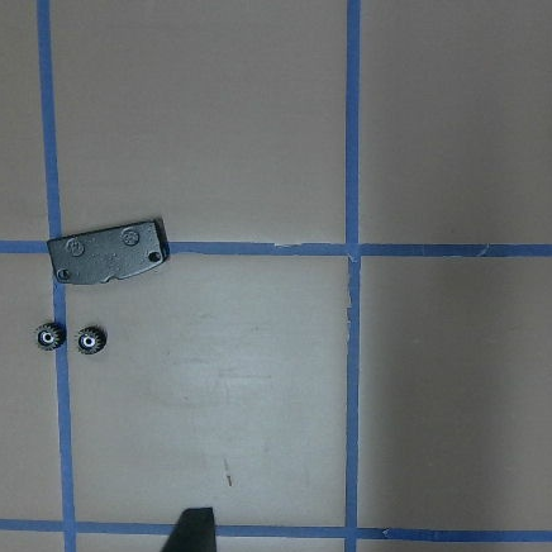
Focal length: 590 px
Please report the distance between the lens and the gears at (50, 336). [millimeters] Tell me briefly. The distance between the lens and the gears at (50, 336) is 477 mm.
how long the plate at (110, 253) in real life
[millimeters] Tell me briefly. A ruler laid along the plate at (110, 253) would read about 93 mm.
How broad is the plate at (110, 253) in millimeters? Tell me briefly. The span of the plate at (110, 253) from edge to edge is 41 mm.
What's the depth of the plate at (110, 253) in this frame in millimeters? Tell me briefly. From the lens, the plate at (110, 253) is about 464 mm away.
